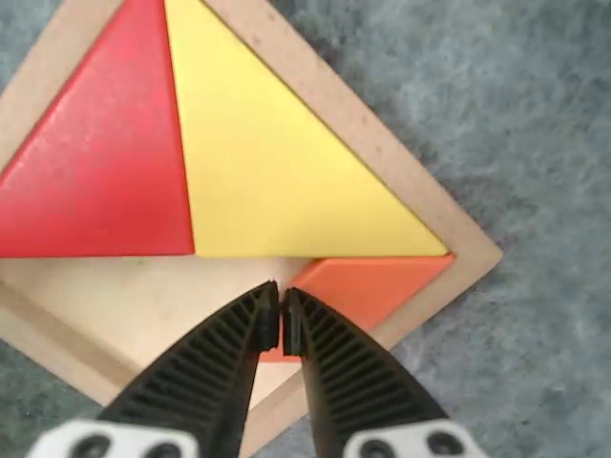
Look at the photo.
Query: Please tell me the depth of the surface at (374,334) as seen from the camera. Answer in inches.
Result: Around 5.0 in.
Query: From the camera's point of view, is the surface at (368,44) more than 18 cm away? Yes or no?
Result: No.
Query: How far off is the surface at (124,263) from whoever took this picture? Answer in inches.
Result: Around 4.9 in.
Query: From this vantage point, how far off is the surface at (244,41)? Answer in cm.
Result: Around 9.8 cm.
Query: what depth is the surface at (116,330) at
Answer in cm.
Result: Around 13.4 cm.
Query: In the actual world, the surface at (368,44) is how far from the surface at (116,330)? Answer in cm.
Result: Around 11.1 cm.
